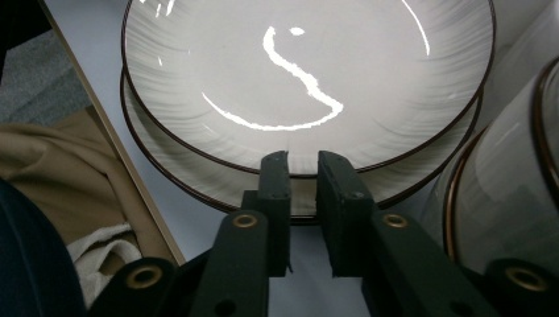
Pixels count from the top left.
Q: What depth would a depth sensor at the camera report for point x=389, y=219? In millimetres, please.
A: Point x=389, y=219 has a depth from the camera of 71 mm.
Q: Depth to the top plate at pixel x=303, y=79, please. In millimetres, please.
A: The top plate at pixel x=303, y=79 has a depth from the camera of 168 mm.
Q: Work out how far point x=73, y=284 is from the camera's viewpoint. In millimetres, please.
A: The camera sees point x=73, y=284 at a depth of 148 mm.
Q: Seen from the camera, which is farther off, point x=85, y=15 or point x=414, y=45?
A: When point x=85, y=15 and point x=414, y=45 are compared by camera distance, the farther is point x=85, y=15.
Q: Range to point x=77, y=141? In millimetres, please.
A: Point x=77, y=141 appears at a camera distance of 203 mm.
Q: What's the camera depth reading for point x=460, y=52? In millimetres, please.
A: From the lens, point x=460, y=52 is about 141 mm away.
Q: How far away from the viewer does point x=401, y=98 sit? In millimetres, please.
A: The distance from the camera to point x=401, y=98 comes out to 150 mm.
Q: Say how far point x=401, y=98 is from the top plate at pixel x=303, y=79. In millimetres, please.
A: The real-world distance between point x=401, y=98 and the top plate at pixel x=303, y=79 is approximately 55 mm.
